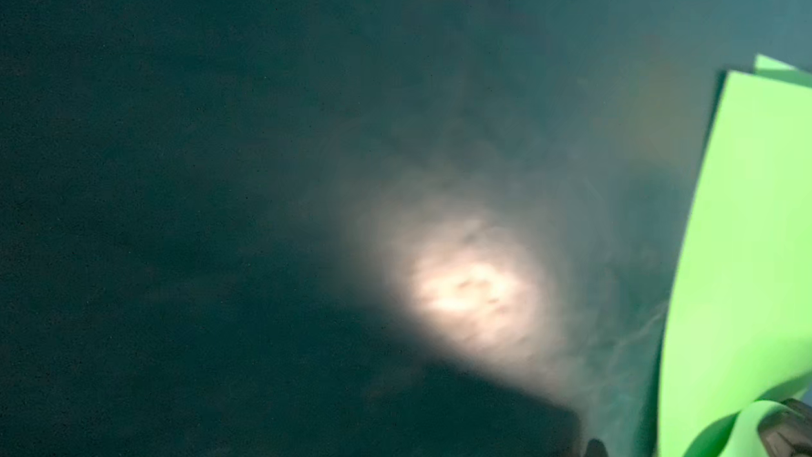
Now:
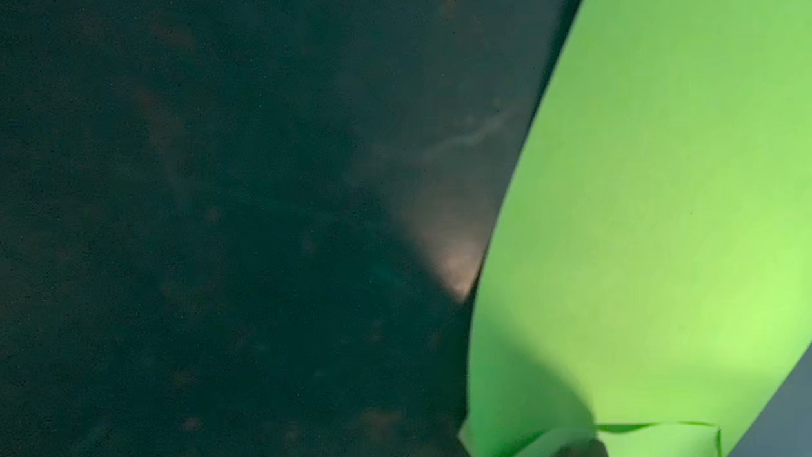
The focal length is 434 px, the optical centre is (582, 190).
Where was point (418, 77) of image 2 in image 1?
[640, 292]
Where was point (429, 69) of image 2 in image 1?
[645, 285]
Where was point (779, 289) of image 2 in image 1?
out of view
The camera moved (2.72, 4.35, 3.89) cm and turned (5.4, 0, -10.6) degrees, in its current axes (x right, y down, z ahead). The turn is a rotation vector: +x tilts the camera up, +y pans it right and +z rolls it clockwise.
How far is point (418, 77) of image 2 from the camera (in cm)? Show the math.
In image 1: (640, 292)
Lens distortion: small
With the camera's turn undone = (640, 292) rotated by (-5.4, 0, 10.6) degrees = (617, 345)
Disparity in y = 345 - 77 = 268 px
Pixels from centre = 345 - 190 = 155 px
Depth = (focal length * move down - pixels from centre * move ahead) / disparity = (434 * 4.35 - 155 * 3.89) / 268 = (1887.9 - 602.95) / 268 = 1284.95 / 268 = 4.8 cm
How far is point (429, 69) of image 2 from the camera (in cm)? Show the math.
In image 1: (645, 285)
Lens distortion: small
With the camera's turn undone = (645, 285) rotated by (-5.4, 0, 10.6) degrees = (624, 339)
Disparity in y = 339 - 69 = 270 px
Pixels from centre = 339 - 190 = 149 px
Depth = (focal length * move down - pixels from centre * move ahead) / disparity = (434 * 4.35 - 149 * 3.89) / 270 = (1887.9 - 579.61) / 270 = 1308.29 / 270 = 4.8 cm
